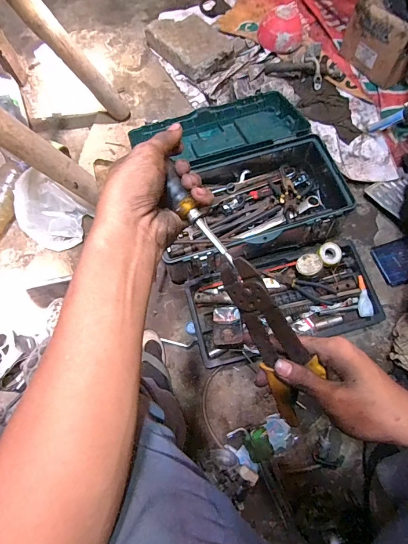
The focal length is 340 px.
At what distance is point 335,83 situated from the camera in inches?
40.51

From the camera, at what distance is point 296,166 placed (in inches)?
35.11

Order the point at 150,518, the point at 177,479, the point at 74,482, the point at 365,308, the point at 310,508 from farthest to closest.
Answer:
the point at 365,308
the point at 310,508
the point at 177,479
the point at 150,518
the point at 74,482

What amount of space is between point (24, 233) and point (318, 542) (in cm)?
96.1

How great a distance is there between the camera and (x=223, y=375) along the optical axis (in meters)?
0.775

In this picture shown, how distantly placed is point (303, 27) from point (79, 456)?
4.440 ft

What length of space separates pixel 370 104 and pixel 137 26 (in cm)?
82.2

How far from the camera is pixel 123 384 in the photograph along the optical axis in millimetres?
242

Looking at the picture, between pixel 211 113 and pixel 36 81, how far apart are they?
60.3cm

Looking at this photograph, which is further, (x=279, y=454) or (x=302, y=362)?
(x=279, y=454)

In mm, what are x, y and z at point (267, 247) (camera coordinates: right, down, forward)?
(153, -59, 817)

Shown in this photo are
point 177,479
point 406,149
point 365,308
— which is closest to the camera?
point 177,479

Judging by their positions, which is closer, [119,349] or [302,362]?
[119,349]

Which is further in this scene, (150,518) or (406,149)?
(406,149)

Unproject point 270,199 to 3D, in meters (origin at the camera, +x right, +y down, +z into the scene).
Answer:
(0.165, -0.180, 0.836)

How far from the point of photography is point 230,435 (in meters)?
0.687

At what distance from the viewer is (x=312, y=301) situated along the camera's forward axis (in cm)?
78.1

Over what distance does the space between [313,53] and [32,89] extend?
90.4 centimetres

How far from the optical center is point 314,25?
111.7cm

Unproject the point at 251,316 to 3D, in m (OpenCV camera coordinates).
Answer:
(0.046, 0.043, 0.327)

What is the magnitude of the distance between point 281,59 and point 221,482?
3.808 ft

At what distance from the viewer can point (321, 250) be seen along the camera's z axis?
2.675 feet

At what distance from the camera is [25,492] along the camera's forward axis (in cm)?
20.3
